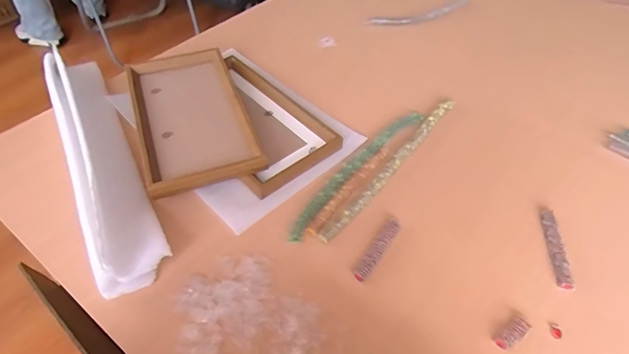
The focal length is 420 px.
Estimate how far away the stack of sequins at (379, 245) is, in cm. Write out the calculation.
Endpoints: (396, 219), (356, 279)
True span: about 8.5 cm
Apparent span = sqrt((396 - 356)^2 + (279 - 219)^2) = 72 px
Distance = focal length * true span / apparent span = 420 * 8.5 / 72 = 49.6 cm
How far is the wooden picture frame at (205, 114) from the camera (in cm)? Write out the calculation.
Endpoints: (179, 54), (209, 184)
True span: about 19.1 cm
Apparent span = sqrt((209 - 179)^2 + (184 - 54)^2) = 133 px
Distance = focal length * true span / apparent span = 420 * 19.1 / 133 = 60.3 cm
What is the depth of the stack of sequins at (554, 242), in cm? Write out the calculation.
Endpoints: (544, 206), (567, 289)
True span: about 10.5 cm
Apparent span = sqrt((567 - 544)^2 + (289 - 206)^2) = 86 px
Distance = focal length * true span / apparent span = 420 * 10.5 / 86 = 51.3 cm
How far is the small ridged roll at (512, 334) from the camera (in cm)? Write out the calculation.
Endpoints: (525, 319), (498, 347)
True span: about 4.0 cm
Apparent span = sqrt((525 - 498)^2 + (347 - 319)^2) = 39 px
Distance = focal length * true span / apparent span = 420 * 4.0 / 39 = 43.1 cm
